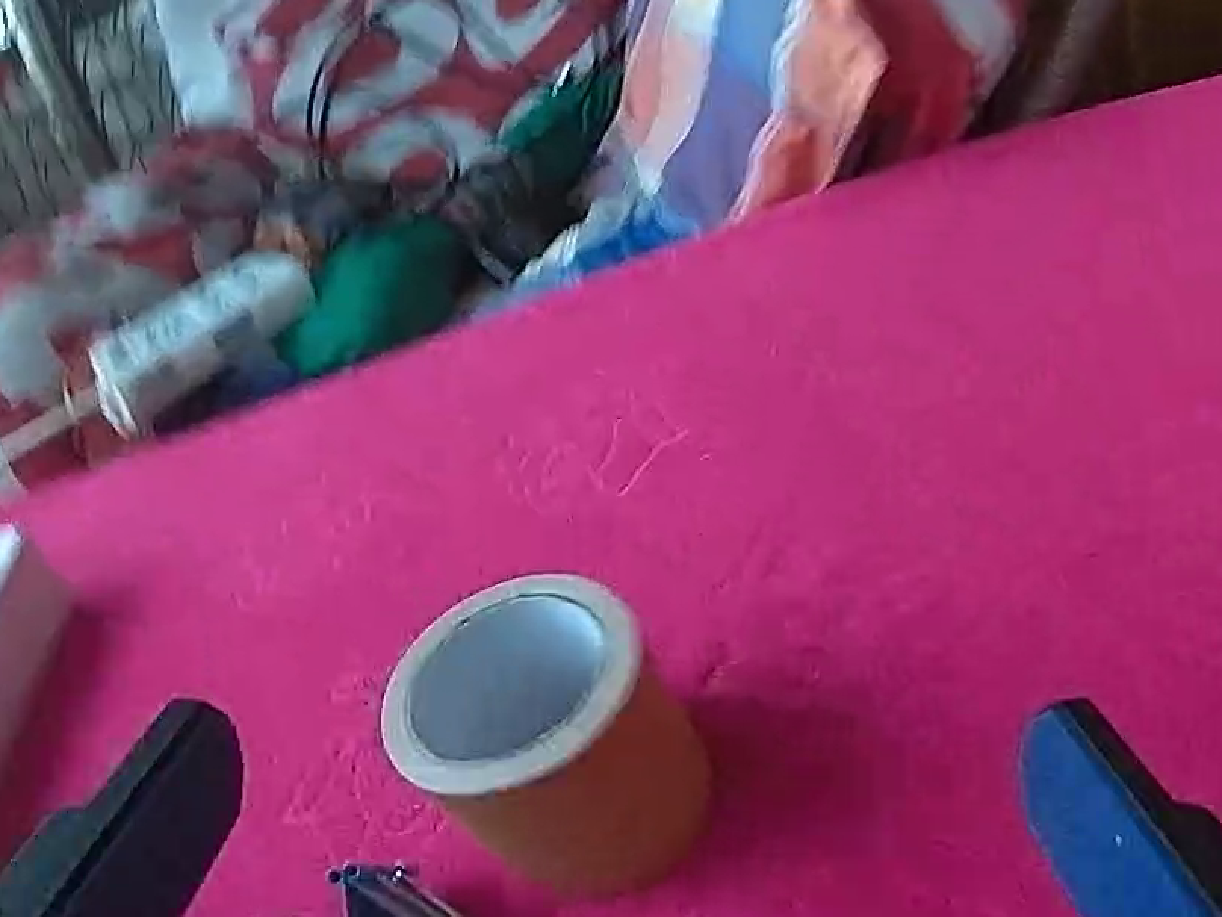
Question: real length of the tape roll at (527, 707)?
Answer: approx. 6.7 centimetres

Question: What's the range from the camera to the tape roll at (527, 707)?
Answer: approx. 17.6 centimetres

